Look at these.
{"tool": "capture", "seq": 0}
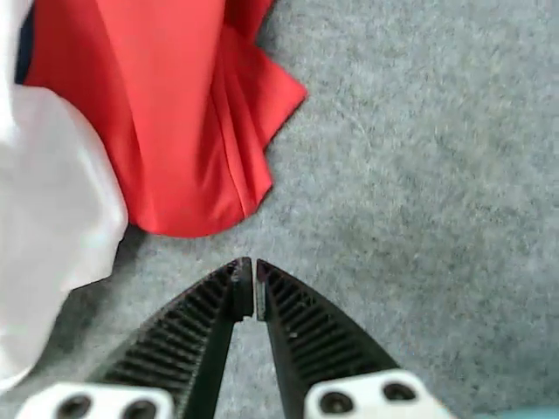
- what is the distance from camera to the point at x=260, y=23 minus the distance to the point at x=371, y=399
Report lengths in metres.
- 0.153 m
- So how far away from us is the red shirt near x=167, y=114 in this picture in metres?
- 0.191 m
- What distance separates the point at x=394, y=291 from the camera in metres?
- 0.207 m
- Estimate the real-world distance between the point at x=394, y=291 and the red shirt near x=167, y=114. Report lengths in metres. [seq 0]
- 0.145 m
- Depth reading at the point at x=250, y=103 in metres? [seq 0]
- 0.216 m
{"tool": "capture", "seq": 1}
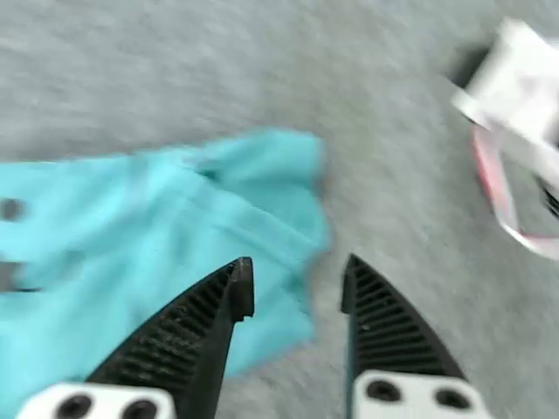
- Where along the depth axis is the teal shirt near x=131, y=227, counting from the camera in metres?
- 0.211 m
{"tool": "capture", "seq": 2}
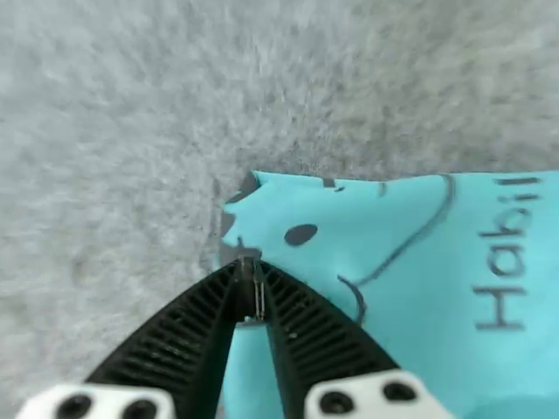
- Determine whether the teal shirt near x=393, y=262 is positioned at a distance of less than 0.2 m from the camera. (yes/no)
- yes
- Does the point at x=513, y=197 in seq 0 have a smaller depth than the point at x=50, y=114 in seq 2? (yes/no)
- no
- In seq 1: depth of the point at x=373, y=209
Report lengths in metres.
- 0.255 m
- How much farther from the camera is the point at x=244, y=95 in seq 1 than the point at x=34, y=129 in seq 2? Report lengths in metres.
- 0.105 m
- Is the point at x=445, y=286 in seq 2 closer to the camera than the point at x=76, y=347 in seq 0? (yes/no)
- yes
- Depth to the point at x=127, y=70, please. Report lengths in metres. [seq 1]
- 0.218 m
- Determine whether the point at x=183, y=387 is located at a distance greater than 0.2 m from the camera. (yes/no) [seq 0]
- no
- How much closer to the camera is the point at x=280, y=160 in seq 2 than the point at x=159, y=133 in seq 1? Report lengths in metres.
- 0.075 m
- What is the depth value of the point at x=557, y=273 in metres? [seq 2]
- 0.119 m
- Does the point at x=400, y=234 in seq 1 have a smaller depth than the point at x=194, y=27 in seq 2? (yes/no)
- no
